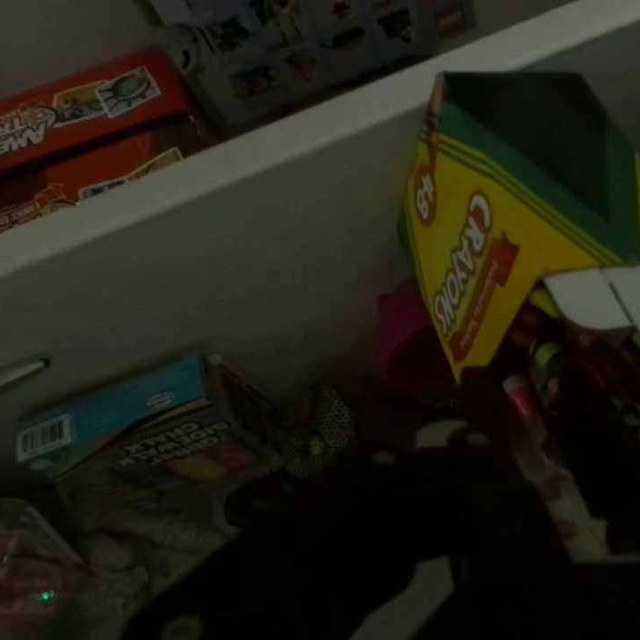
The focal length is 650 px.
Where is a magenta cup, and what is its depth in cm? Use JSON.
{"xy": [404, 342], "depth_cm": 27.6}
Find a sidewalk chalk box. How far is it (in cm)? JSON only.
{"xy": [141, 436], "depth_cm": 27.7}
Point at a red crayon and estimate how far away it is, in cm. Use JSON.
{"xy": [522, 404], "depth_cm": 20.5}
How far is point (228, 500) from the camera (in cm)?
41.7
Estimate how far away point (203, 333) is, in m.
0.28
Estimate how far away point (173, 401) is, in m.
0.27
